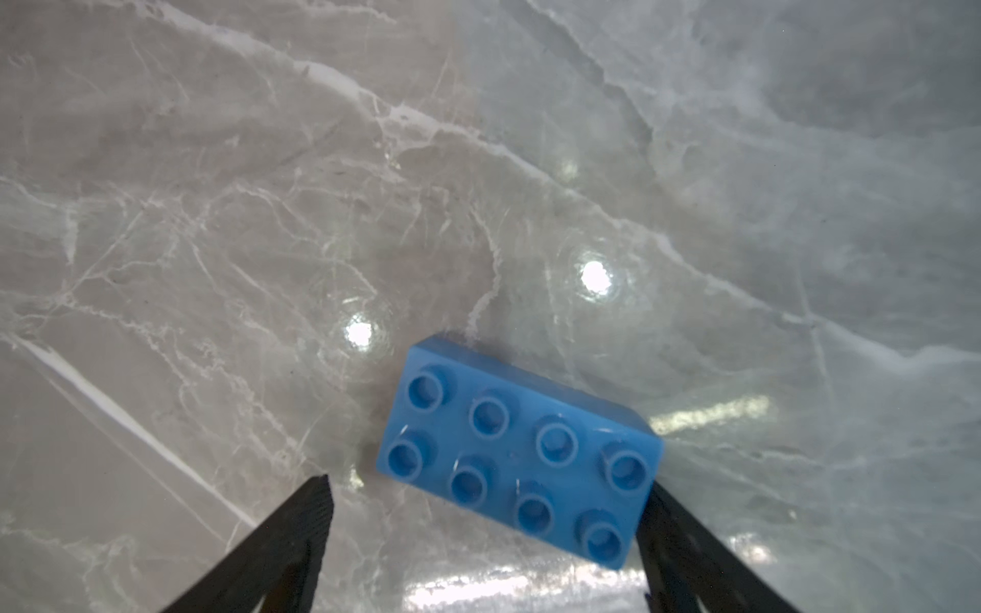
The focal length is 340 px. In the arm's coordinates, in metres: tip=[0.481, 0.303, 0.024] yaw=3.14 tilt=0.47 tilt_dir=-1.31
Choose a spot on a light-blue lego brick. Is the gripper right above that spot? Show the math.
Light-blue lego brick: at (520, 456)
Going straight down, the gripper lands at: (482, 495)
Gap right in the image ≈ 0.010 m
Gap up in the image ≈ 0.016 m
Image right, in the arm's axes = (cos(yaw), sin(yaw)) = (cos(3.14), sin(3.14)) = (-1.000, 0.002)
Image up, in the arm's axes = (-sin(yaw), cos(yaw)) = (-0.002, -1.000)
Move = gap right · image right + gap up · image up = 0.010 · (-1.000, 0.002) + 0.016 · (-0.002, -1.000) = (-0.010, -0.016) m
New position = tip + move = (0.481, 0.303) + (-0.010, -0.016) = (0.471, 0.287) m
Length of the move = √((-0.010)² + (-0.016)²) = 0.019 m
Lined up (within 0.02 m)? 0.019 < 0.02, so yes
